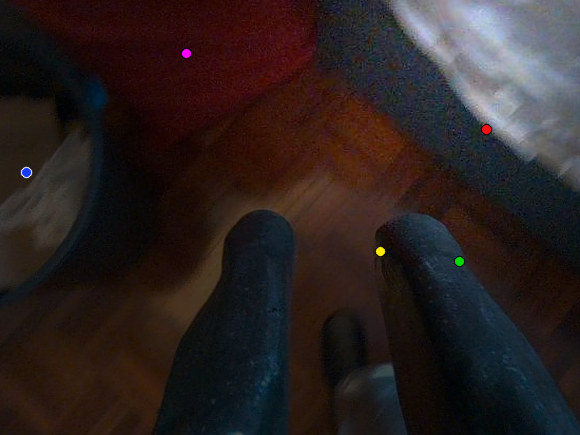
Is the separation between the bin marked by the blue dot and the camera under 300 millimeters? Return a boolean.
False
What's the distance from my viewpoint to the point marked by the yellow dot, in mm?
About 103 millimeters
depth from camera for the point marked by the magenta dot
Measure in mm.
About 514 millimeters
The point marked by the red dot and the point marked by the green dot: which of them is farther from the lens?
The point marked by the red dot
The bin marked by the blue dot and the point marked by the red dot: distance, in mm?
About 593 millimeters
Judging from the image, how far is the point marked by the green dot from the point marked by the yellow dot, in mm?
About 27 millimeters
